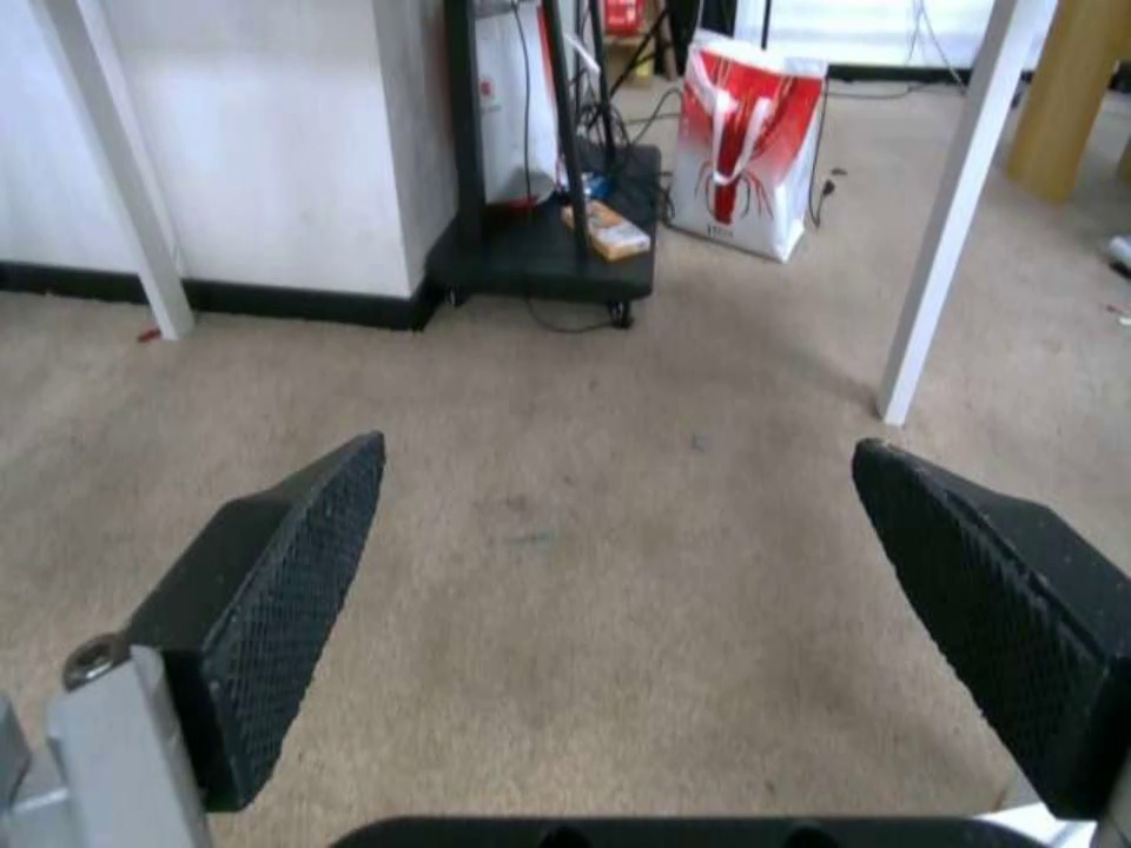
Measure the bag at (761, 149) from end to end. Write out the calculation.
True size ≈ 28.3 cm
Endpoints: (678, 138), (814, 156)
Size in pixels = √((814 - 678)² + (156 - 138)²) = 137 px
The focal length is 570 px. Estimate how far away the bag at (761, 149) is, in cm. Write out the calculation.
Distance = focal length · true size / size in pixels = 570 · 28.3 / 137 = 117.7 cm
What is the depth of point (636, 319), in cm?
106.2
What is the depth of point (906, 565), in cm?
10.4
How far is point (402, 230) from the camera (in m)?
0.954
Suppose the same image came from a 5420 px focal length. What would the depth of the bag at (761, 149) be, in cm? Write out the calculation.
Distance = focal length · true size / size in pixels = 5420 · 28.3 / 137 = 1119.6 cm
